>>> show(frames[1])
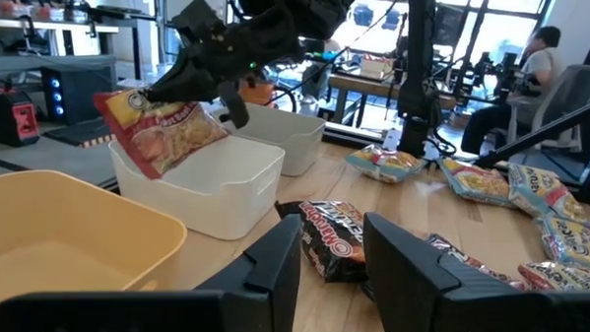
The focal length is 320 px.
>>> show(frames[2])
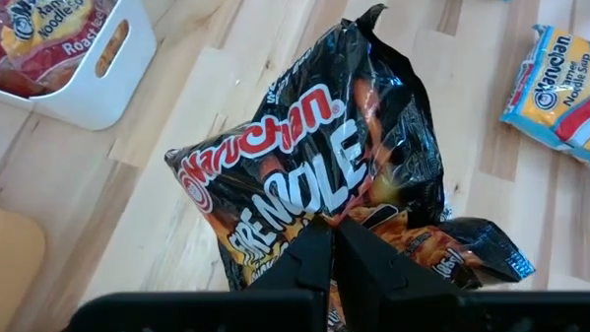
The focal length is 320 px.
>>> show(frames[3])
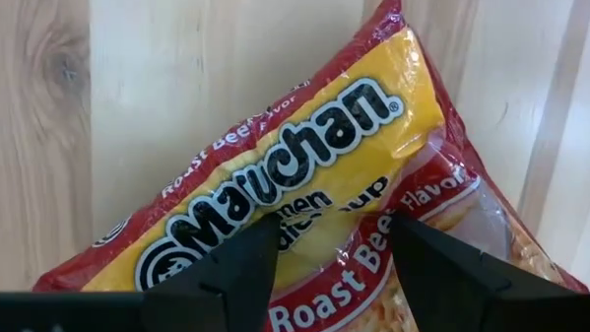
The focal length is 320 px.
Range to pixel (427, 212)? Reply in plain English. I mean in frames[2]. 11.9 cm.
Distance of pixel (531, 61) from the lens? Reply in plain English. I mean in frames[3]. Close to 12.0 cm.
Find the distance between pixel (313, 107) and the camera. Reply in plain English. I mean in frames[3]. About 8.4 cm from the camera.
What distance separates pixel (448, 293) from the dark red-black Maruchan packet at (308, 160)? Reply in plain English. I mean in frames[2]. My estimate is 7.3 cm.
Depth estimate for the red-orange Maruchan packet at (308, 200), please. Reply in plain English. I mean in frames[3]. Roughly 8.7 cm.
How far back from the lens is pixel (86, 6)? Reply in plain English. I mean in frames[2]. 28.9 cm.
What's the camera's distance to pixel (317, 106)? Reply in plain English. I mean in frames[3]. 8.4 cm, roughly.
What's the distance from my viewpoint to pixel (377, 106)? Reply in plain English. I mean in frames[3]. I'd say 8.2 cm.
